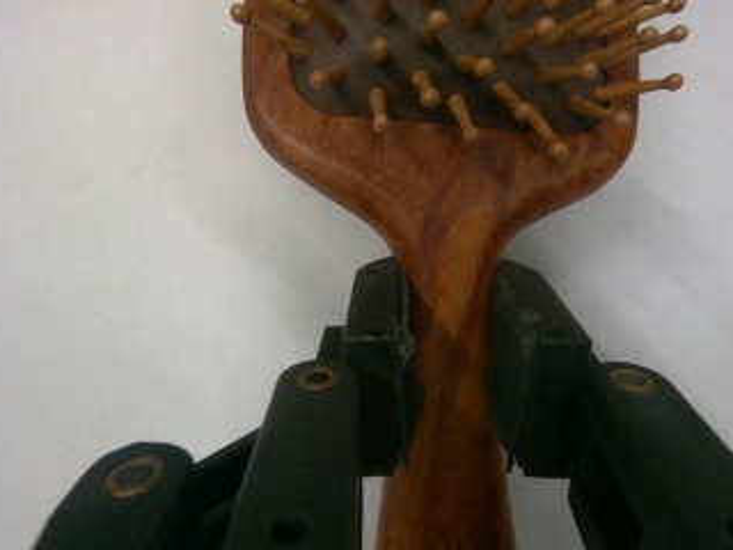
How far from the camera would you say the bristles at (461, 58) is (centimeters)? 8.2 cm.
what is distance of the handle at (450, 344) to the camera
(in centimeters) 8.3 cm.
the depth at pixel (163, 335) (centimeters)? 13.3 cm.
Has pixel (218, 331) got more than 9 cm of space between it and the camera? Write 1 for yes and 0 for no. 1
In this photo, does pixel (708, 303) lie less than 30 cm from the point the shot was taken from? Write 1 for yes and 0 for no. 1
